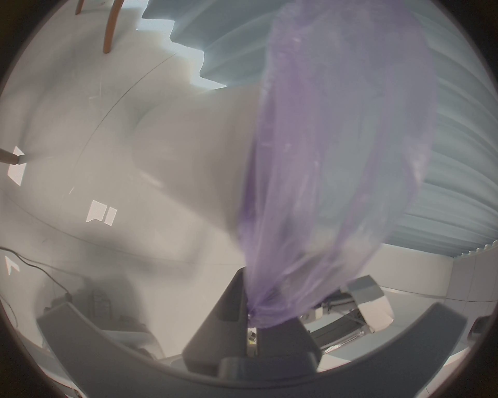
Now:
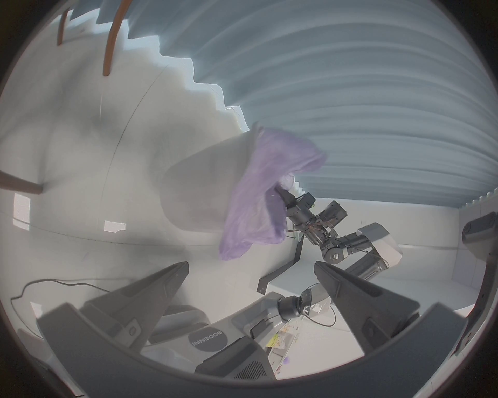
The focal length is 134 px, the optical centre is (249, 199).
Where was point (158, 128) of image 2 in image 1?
[144, 118]
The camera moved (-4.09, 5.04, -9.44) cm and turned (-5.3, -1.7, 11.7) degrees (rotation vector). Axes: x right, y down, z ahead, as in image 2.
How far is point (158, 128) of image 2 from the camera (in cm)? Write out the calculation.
Same point in image 1: (144, 118)
Lens distortion: too large to triangulate
Depth ~ 41.2 cm
